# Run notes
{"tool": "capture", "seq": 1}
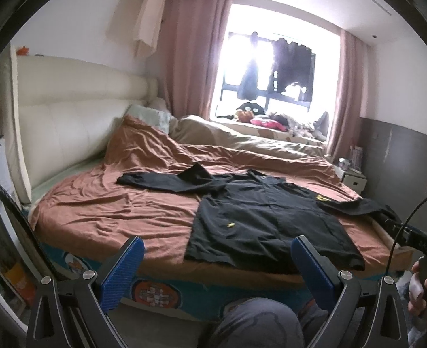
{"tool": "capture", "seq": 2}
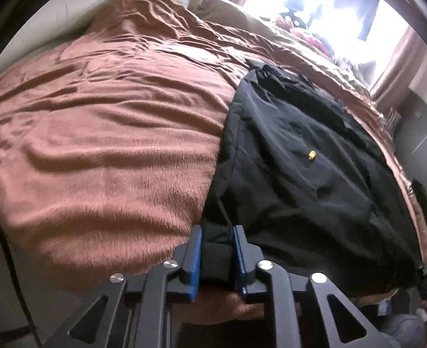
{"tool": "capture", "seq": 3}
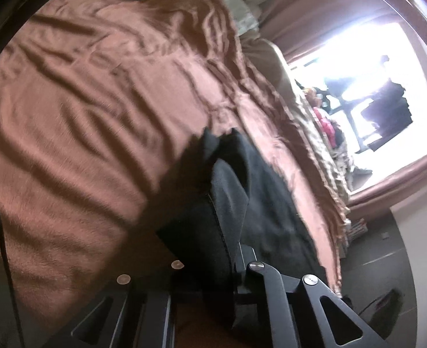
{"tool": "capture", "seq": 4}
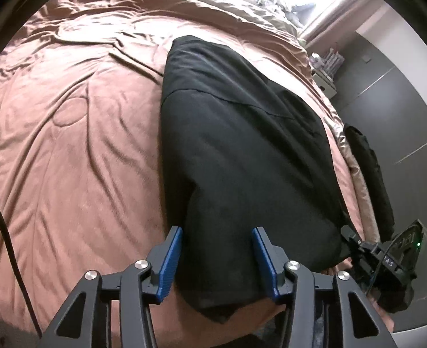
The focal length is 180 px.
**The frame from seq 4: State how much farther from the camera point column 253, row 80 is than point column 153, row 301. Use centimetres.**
about 17.9 centimetres

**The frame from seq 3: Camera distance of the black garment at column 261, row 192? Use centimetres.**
about 29.6 centimetres

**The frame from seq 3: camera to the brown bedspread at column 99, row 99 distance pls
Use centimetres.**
about 16.4 centimetres

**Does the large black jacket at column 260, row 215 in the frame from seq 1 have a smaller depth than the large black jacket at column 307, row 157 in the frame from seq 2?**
no

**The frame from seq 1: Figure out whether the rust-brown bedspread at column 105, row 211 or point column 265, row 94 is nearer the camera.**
the rust-brown bedspread at column 105, row 211

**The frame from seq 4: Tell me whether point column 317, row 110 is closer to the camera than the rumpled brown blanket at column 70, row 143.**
no

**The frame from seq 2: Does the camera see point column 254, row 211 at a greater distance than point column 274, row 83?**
no

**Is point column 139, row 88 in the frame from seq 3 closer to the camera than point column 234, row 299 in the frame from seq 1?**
yes

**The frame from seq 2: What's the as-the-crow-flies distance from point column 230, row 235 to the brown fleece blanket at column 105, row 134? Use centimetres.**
about 13.4 centimetres

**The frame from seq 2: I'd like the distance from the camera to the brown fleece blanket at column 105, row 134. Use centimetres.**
about 13.5 centimetres

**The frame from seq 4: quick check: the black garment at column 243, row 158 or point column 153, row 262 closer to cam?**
point column 153, row 262

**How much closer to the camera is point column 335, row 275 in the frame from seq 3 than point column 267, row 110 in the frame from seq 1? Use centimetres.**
190.2 centimetres

